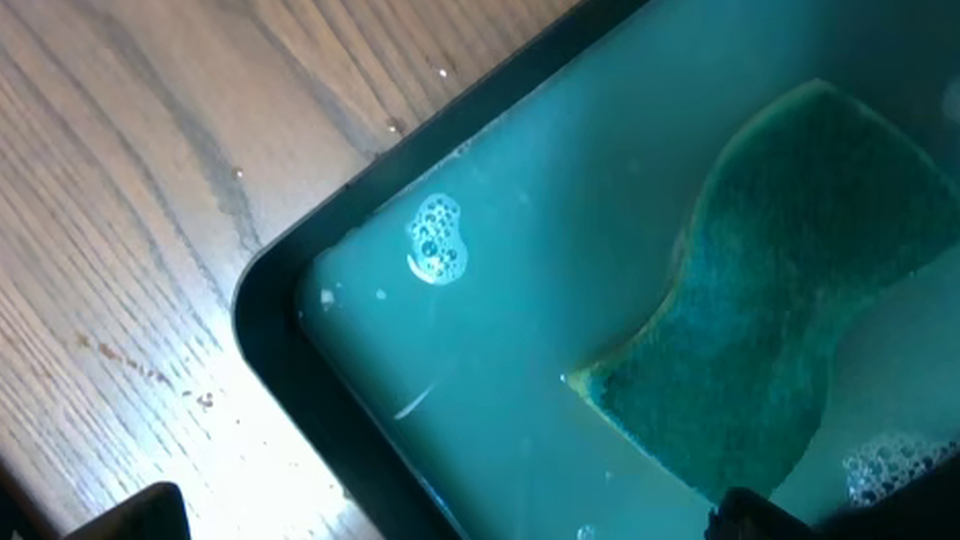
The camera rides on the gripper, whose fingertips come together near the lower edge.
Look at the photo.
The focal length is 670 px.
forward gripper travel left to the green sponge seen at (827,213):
0.10 m
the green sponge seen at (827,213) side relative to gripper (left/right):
right
